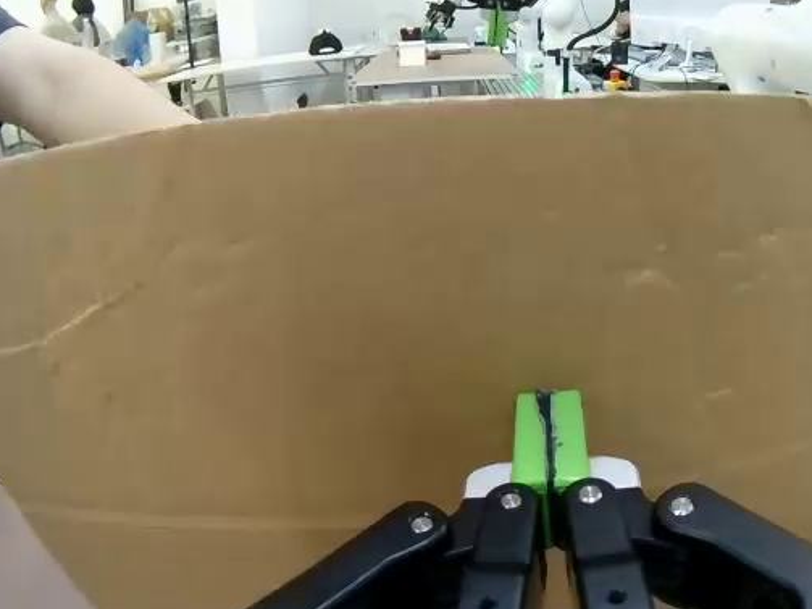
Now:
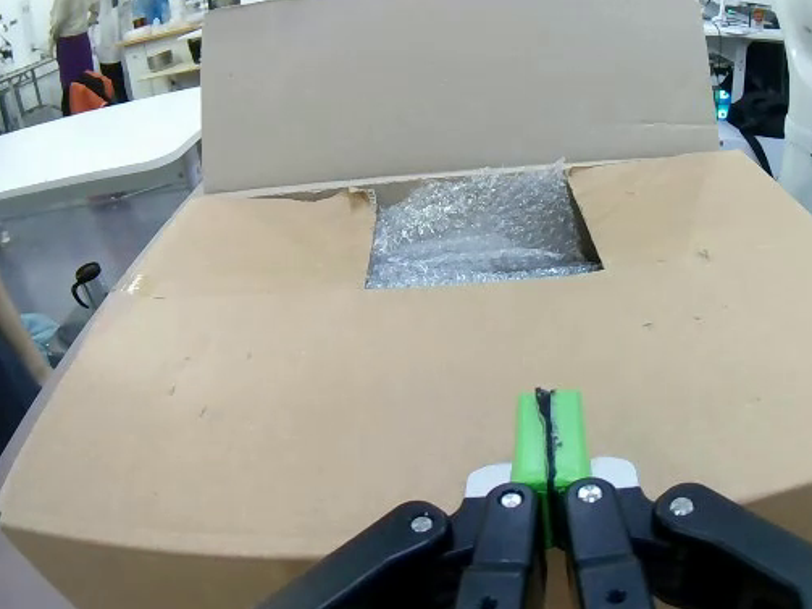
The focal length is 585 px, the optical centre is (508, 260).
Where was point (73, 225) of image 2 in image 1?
hidden
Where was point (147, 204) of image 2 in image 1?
hidden
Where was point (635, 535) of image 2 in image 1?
on the gripper
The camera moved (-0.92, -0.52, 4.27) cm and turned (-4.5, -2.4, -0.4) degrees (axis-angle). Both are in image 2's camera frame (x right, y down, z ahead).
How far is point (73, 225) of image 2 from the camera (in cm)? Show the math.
Match in image 1: hidden, so can't triangulate
Depth by eye ≈ 269.7 cm
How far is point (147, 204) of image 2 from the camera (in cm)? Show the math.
Match in image 1: hidden, so can't triangulate
Depth by eye ≈ 289.1 cm
